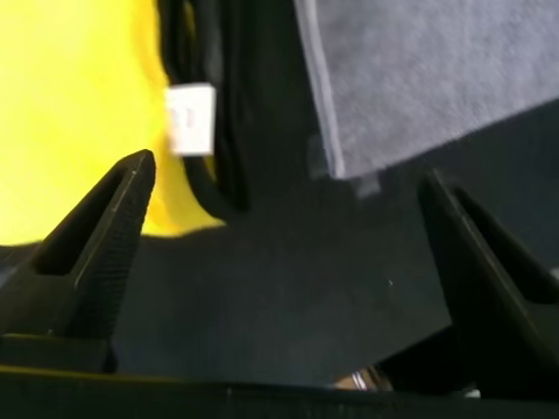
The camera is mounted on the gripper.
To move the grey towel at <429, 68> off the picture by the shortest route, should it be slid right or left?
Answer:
Right
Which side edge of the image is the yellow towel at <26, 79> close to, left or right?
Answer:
Left
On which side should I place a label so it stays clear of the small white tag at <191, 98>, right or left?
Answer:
Right
